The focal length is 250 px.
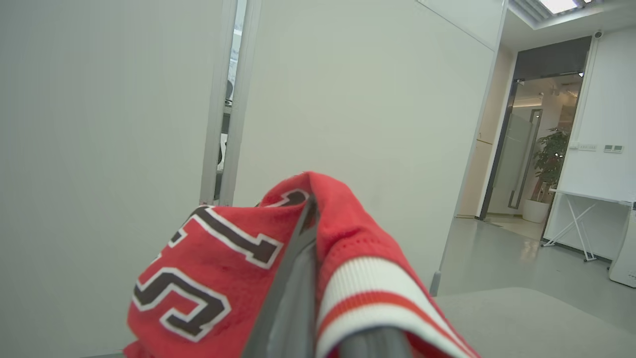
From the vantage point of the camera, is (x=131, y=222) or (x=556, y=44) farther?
(x=556, y=44)

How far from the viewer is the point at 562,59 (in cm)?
286.5

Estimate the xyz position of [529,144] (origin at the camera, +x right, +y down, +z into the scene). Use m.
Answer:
(3.332, -0.545, 3.754)

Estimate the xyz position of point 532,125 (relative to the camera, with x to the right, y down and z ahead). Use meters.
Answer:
(3.331, -0.840, 3.689)

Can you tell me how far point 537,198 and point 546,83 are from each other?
178.0 centimetres

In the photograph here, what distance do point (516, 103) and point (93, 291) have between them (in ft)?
15.379

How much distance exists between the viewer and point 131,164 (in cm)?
56.4

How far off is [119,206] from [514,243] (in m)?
3.524

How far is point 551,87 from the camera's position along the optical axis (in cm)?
353.0

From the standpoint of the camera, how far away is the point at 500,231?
3.123 m

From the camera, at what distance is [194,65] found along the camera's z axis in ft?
1.889

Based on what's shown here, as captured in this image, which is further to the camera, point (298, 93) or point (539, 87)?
point (539, 87)

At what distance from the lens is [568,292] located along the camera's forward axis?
1726 millimetres

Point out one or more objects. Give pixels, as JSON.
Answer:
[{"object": "red basketball jersey", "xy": [218, 278]}]

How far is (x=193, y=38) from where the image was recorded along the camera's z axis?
562 mm

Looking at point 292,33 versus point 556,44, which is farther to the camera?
point 556,44

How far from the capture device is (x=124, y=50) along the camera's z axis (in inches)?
20.20

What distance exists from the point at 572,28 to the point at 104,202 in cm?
429.0
